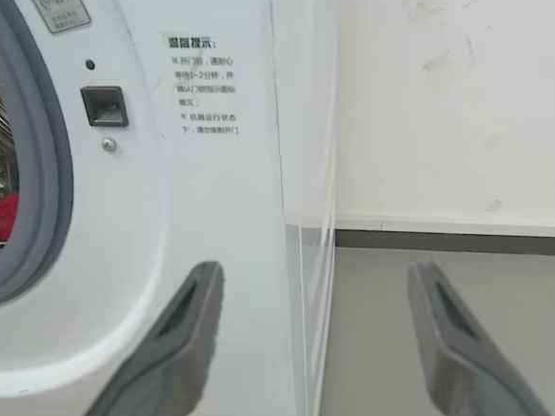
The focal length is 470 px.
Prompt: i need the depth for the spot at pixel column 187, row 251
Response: About 28.8 cm from the camera.

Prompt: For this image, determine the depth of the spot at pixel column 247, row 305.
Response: Depth: 30.4 cm.

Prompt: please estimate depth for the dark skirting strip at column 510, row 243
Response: About 90.1 cm.

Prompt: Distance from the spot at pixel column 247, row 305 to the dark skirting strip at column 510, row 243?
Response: Around 76.7 cm.

